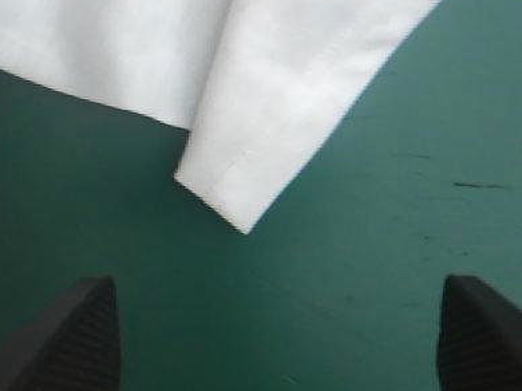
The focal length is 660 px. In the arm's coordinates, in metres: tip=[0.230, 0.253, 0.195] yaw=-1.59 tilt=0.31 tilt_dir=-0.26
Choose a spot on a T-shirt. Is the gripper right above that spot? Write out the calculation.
T-shirt: at (241, 188)
Where the gripper would land: (247, 224)
Error right in the picture ≈ -0.002 m
Error up in the picture ≈ 0.013 m
Picture right, in the arm's axes = (cos(yaw), sin(yaw)) = (cos(-1.59), sin(-1.59)) = (-0.019, -1.000)
Picture up, in the arm's axes = (-sin(yaw), cos(yaw)) = (1.000, -0.019)
Move = error right * picture right + error up * picture up = -0.002 * (-0.019, -1.000) + 0.013 * (1.000, -0.019) = (0.013, 0.002) m
Goal = tip + move = (0.230, 0.253) + (0.013, 0.002) = (0.243, 0.255) m
Length of the move = sqrt(0.013^2 + 0.002^2) = 0.013 m
Lined up (within 0.02 m)? 0.013 < 0.02, so yes
